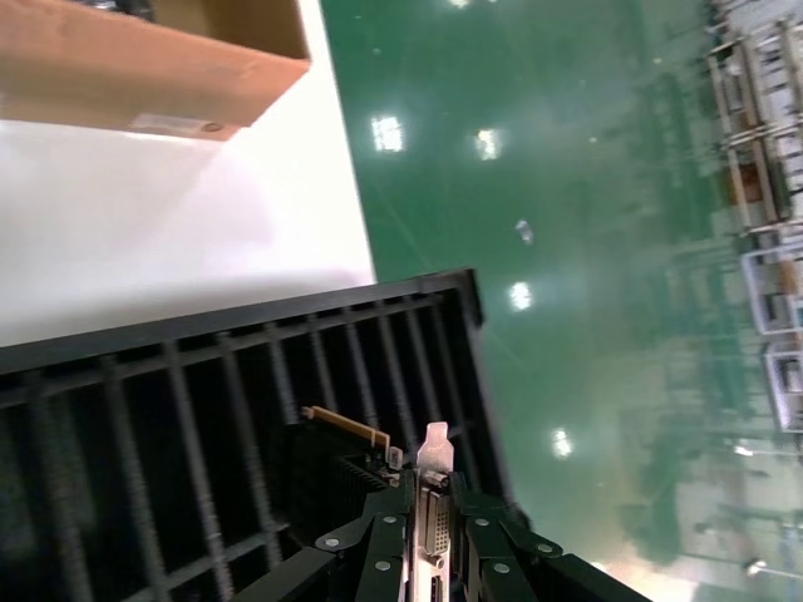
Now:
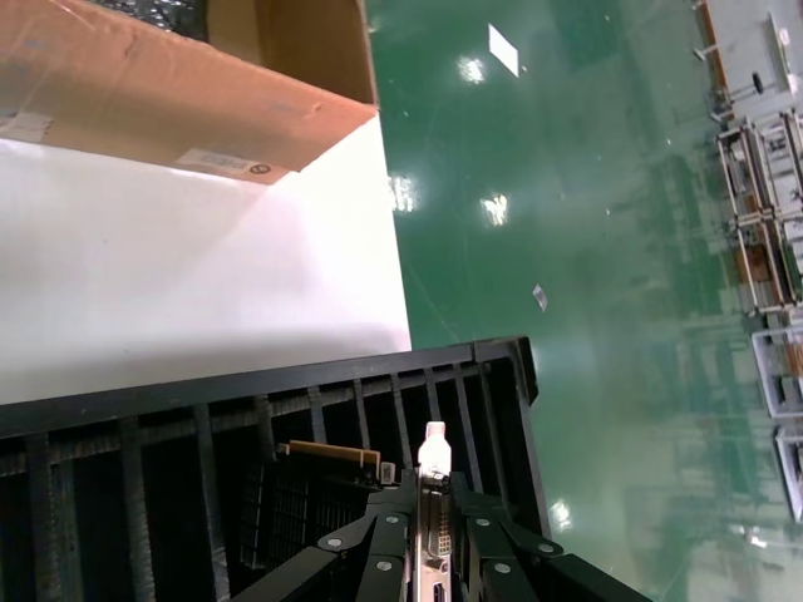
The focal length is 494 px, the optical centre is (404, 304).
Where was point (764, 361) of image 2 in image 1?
[755, 281]
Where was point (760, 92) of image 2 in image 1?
[756, 0]
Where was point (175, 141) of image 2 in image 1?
[125, 107]
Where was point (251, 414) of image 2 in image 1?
[215, 348]
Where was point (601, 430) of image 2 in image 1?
[591, 357]
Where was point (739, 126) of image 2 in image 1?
[733, 38]
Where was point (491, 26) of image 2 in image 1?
out of view
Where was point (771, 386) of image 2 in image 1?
[761, 305]
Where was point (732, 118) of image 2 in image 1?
[726, 30]
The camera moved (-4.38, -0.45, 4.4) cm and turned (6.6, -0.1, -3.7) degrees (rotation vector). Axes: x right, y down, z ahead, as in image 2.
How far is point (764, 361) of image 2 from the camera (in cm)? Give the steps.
Match in image 1: (755, 281)
Lens distortion: small
Corrected for the turn = (755, 281) rotated by (-6.6, 0.1, 3.7) degrees = (757, 361)
Shift in x = 757 − 764 = -7 px, too small to triangulate
Estimated depth ≈ 500.0 cm
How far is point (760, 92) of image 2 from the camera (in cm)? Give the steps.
Match in image 1: (756, 0)
Lens distortion: small
Corrected for the turn = (756, 0) rotated by (-6.6, 0.1, 3.7) degrees = (753, 95)
Shift in x = 753 − 760 = -7 px, too small to triangulate
Estimated depth ≈ 511.2 cm
